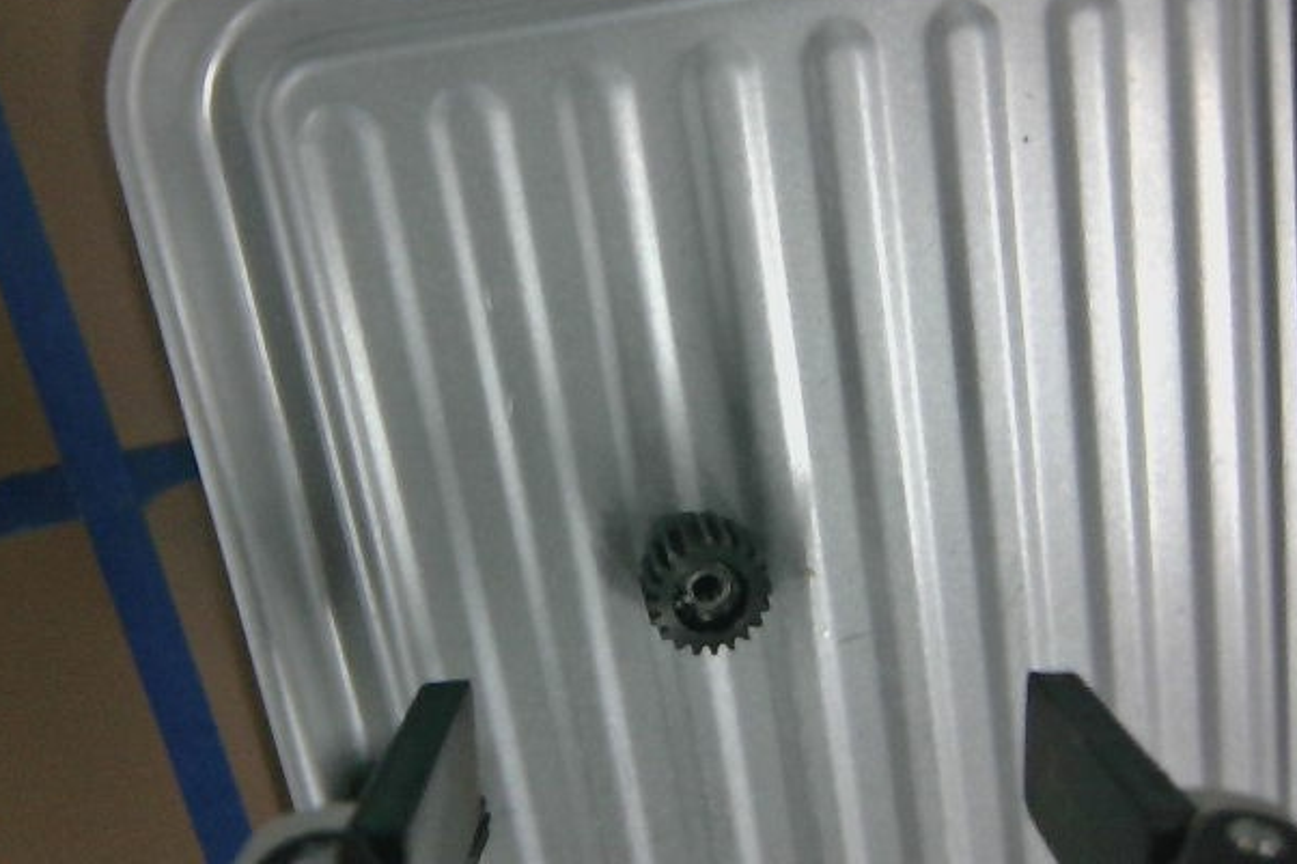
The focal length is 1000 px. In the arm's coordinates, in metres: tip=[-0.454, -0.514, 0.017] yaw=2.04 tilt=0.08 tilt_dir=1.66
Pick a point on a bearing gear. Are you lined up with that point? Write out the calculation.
Bearing gear: pixel (705, 584)
Where the gripper would land: (725, 645)
Offset right in the picture ~ -0.004 m
Offset up in the picture ~ 0.016 m
Picture right, in the arm's axes = (cos(yaw), sin(yaw)) = (cos(2.04), sin(2.04)) = (-0.452, 0.892)
Picture up, in the arm's axes = (-sin(yaw), cos(yaw)) = (-0.892, -0.452)
Move = offset right * picture right + offset up * picture up = -0.004 * (-0.452, 0.892) + 0.016 * (-0.892, -0.452) = (-0.012, -0.011) m
Target = tip + move = (-0.454, -0.514) + (-0.012, -0.011) = (-0.466, -0.525) m
Distance to move = sqrt((-0.012)**2 + (-0.011)**2) = 0.016 m
Lined up (within 0.02 m)? 0.016 < 0.02, so yes
